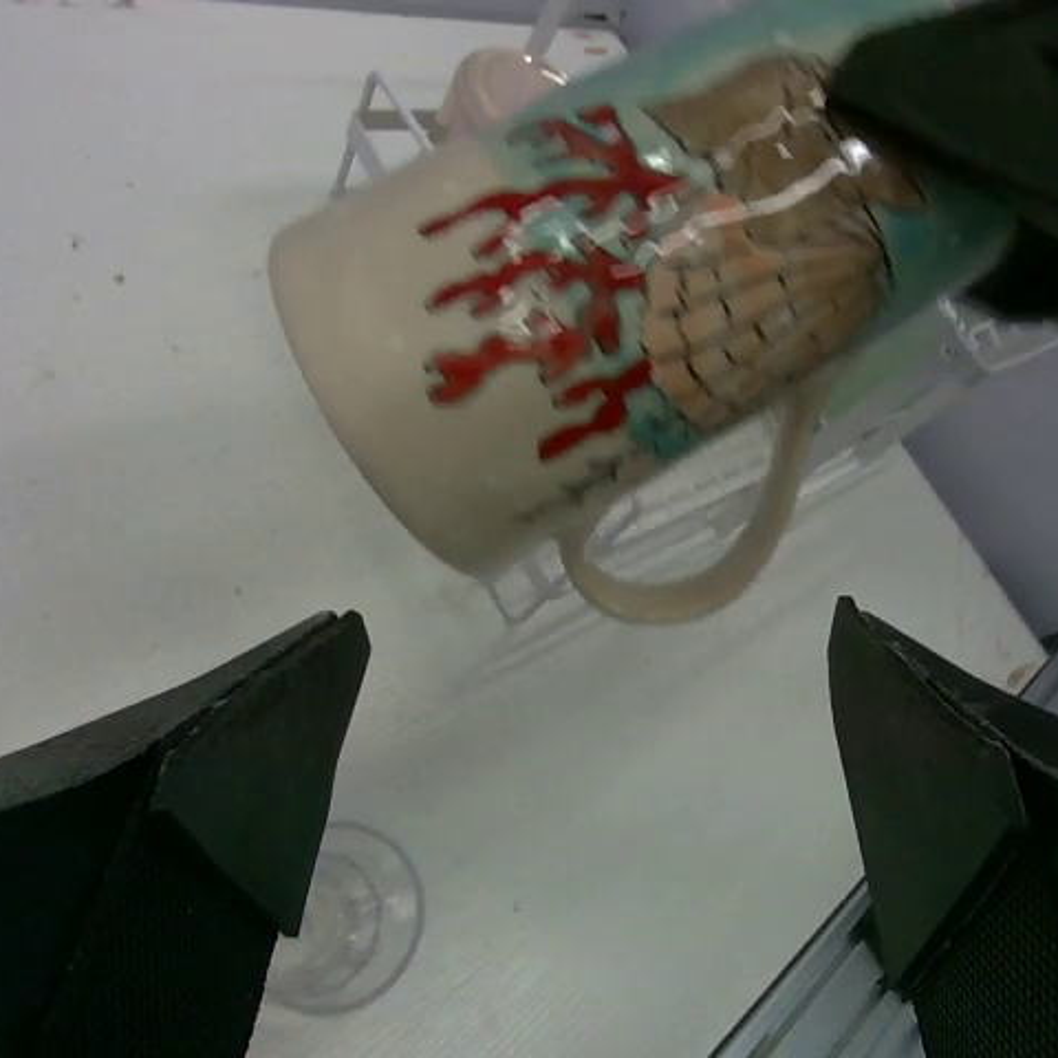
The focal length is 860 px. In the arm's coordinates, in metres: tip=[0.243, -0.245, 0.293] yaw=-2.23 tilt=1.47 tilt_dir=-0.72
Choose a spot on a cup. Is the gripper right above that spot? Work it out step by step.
Cup: pixel (616, 274)
Going straight down, the gripper lands at: (248, 933)
Error right in the picture ~ -0.013 m, after correcting for the viewing angle (in raw pixels, the point is right of the landing spot)
Error up in the picture ~ 0.064 m
Picture right, in the arm's axes = (cos(yaw), sin(yaw)) = (cos(-2.23), sin(-2.23)) = (-0.612, -0.790)
Picture up, in the arm's axes = (-sin(yaw), cos(yaw)) = (0.790, -0.612)
Move = error right * picture right + error up * picture up = -0.013 * (-0.612, -0.790) + 0.064 * (0.790, -0.612) = (0.059, -0.029) m
New position = tip + move = (0.243, -0.245) + (0.059, -0.029) = (0.302, -0.274) m
Distance to move = sqrt(0.059**2 + (-0.029)**2) = 0.066 m
Lined up (within 0.02 m)? 0.066 >= 0.02, so no
